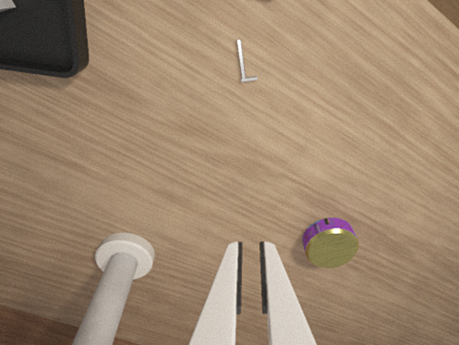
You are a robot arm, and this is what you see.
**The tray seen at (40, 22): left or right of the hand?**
I'm going with left.

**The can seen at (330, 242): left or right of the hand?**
I'm going with right.

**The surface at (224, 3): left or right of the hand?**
I'm going with left.

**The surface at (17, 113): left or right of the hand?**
I'm going with left.

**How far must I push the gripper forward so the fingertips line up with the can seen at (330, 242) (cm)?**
It's 25 centimeters.

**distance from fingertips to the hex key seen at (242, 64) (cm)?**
Distance is 29 centimeters.

